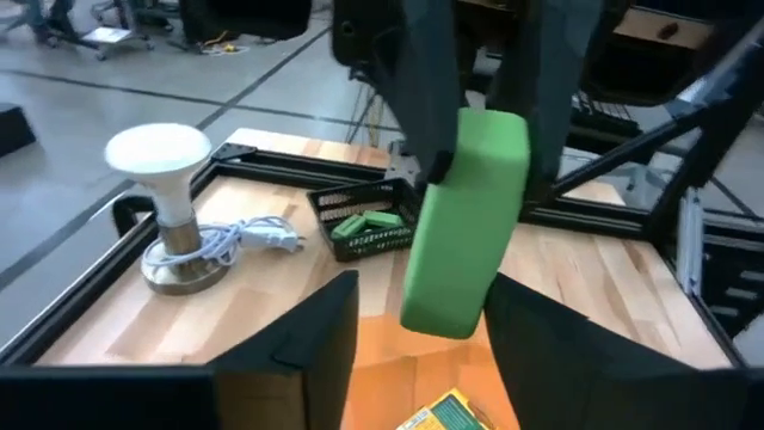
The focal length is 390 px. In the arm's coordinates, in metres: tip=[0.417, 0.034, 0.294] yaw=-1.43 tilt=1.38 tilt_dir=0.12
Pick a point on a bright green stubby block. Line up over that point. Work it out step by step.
Bright green stubby block: pixel (463, 221)
Going straight down, the gripper lands at: (421, 286)
Error right in the picture ≈ 0.006 m
Error up in the picture ≈ -0.006 m (as if seen from straight overhead; perspective puts the point's pixel above the landing spot)
Picture right, in the arm's axes = (cos(yaw), sin(yaw)) = (cos(-1.43), sin(-1.43)) = (0.140, -0.990)
Picture up, in the arm's axes = (-sin(yaw), cos(yaw)) = (0.990, 0.140)
Move = error right · picture right + error up · picture up = 0.006 · (0.140, -0.990) + (-0.006) · (0.990, 0.140) = (-0.005, -0.007) m
Goal = tip + move = (0.417, 0.034) + (-0.005, -0.007) = (0.412, 0.027) m
Length of the move = √((-0.005)² + (-0.007)²) = 0.009 m
Already lined up (within 0.02 m)? 0.009 < 0.02, so yes
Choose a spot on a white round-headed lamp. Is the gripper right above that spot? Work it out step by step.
White round-headed lamp: pixel (167, 179)
Going straight down, the gripper lands at: (421, 286)
Error right in the picture ≈ -0.211 m
Error up in the picture ≈ 0.256 m
Picture right, in the arm's axes = (cos(yaw), sin(yaw)) = (cos(-1.43), sin(-1.43)) = (0.140, -0.990)
Picture up, in the arm's axes = (-sin(yaw), cos(yaw)) = (0.990, 0.140)
Move = error right · picture right + error up · picture up = -0.211 · (0.140, -0.990) + 0.256 · (0.990, 0.140) = (0.224, 0.245) m
Goal = tip + move = (0.417, 0.034) + (0.224, 0.245) = (0.641, 0.279) m
Length of the move = √(0.224² + 0.245²) = 0.332 m
Lined up (within 0.02 m)? 0.332 ≥ 0.02, so no
